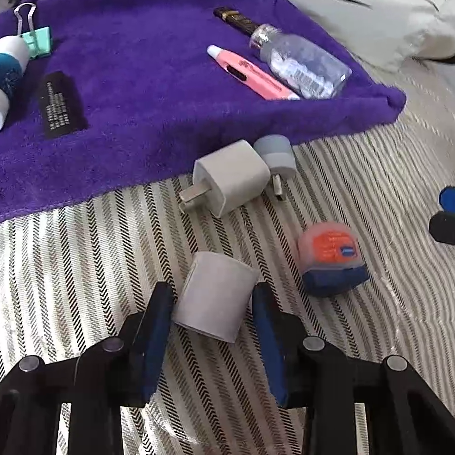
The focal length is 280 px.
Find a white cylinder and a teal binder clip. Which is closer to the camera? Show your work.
White cylinder: at (212, 302), depth: about 10.5 cm
Teal binder clip: at (37, 40), depth: about 16.7 cm
Depths: 10.5 < 16.7
Closer to the camera: white cylinder
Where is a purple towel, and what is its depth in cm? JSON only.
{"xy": [160, 104], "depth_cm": 17.0}
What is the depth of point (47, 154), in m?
0.107
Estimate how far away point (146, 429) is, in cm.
9.7
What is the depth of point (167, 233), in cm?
14.0
